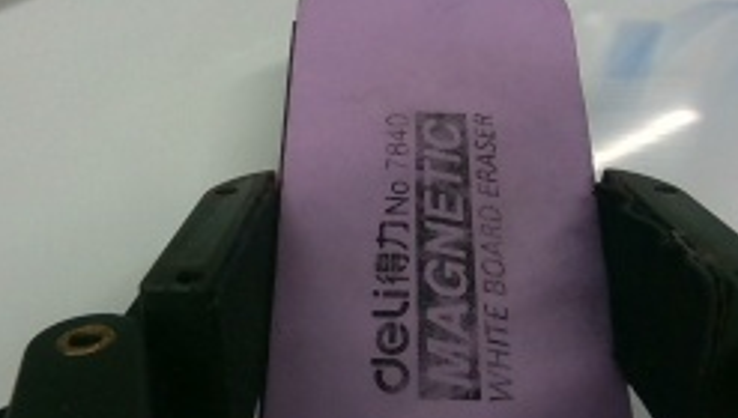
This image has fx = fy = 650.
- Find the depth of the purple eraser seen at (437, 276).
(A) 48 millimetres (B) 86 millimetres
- B
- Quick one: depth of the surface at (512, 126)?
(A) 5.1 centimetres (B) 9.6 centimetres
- B
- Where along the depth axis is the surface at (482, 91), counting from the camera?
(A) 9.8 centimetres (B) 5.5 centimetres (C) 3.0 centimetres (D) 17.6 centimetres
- A
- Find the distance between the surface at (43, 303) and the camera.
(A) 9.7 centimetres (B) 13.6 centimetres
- B
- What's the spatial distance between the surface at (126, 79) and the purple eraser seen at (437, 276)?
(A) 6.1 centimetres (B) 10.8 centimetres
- B
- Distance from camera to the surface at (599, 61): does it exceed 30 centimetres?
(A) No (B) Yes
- A
